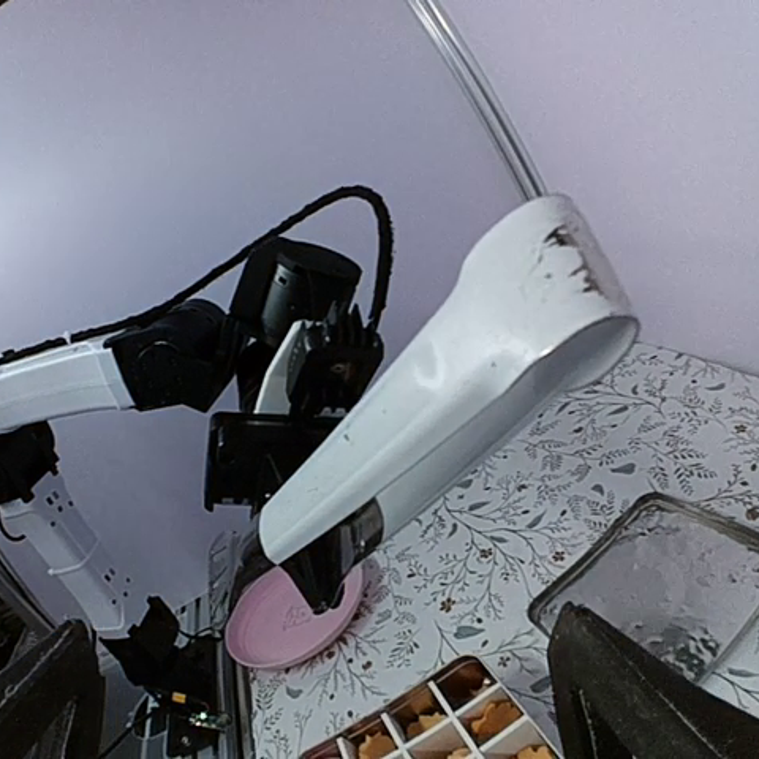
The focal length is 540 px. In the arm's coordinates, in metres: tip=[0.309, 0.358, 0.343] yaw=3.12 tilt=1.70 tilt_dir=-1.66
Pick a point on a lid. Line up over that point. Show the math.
Lid: pixel (666, 577)
Spot straight below the gripper: below the image
Offset right in the image ~ 0.156 m
Offset up in the image ~ 0.240 m
Image right, in the arm's axes = (cos(yaw), sin(yaw)) = (cos(3.12), sin(3.12)) = (-1.000, 0.022)
Image up, in the arm's axes = (-sin(yaw), cos(yaw)) = (-0.022, -1.000)
Move = offset right * image right + offset up * image up = 0.156 * (-1.000, 0.022) + 0.240 * (-0.022, -1.000) = (-0.161, -0.237) m
New position = tip + move = (0.309, 0.358) + (-0.161, -0.237) = (0.148, 0.121) m
Distance to move = sqrt((-0.161)**2 + (-0.237)**2) = 0.287 m
Lined up already (within 0.02 m)? 0.287 >= 0.02, so no
